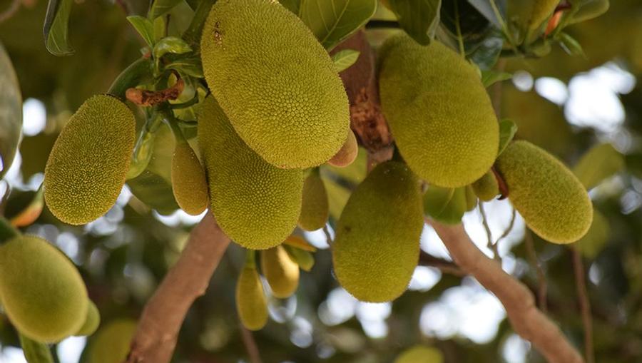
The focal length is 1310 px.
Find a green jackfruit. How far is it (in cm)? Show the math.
Location: (247, 185)
Edges: (200, 110), (281, 241)
Span in pixels = √((281 - 200)² + (241 - 110)²) = 154 px
Actual span ≈ 26.2 cm
Depth = focal length · actual span / span in pixels = 1310 · 26.2 / 154 = 222.9 cm
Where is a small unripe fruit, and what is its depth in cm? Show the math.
Location: (380, 234)
Edges: (366, 301), (396, 162)
Span in pixels = √((396 - 366)² + (301 - 162)²) = 142 px
Actual span ≈ 26.6 cm
Depth = focal length · actual span / span in pixels = 1310 · 26.6 / 142 = 245.4 cm
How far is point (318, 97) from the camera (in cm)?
203.4
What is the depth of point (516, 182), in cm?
256.2
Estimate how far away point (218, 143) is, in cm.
228.4
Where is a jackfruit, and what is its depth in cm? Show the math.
Location: (438, 111)
Edges: (396, 36), (472, 181)
Span in pixels = √((472 - 396)² + (181 - 36)²) = 164 px
Actual span ≈ 30.3 cm
Depth = focal length · actual span / span in pixels = 1310 · 30.3 / 164 = 242.0 cm
